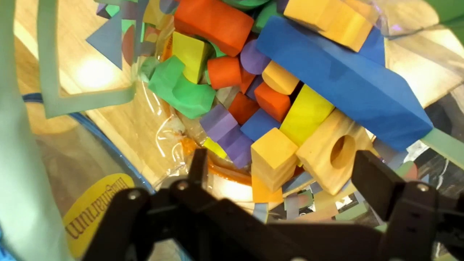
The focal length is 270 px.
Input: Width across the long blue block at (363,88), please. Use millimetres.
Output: 54 mm
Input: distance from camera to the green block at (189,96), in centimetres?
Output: 34.0 cm
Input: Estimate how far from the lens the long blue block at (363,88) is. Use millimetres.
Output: 226 mm
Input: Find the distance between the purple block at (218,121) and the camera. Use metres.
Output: 0.313 m
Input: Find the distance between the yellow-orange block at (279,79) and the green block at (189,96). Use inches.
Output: 4.9 in
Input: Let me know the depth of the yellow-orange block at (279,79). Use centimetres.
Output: 26.8 cm
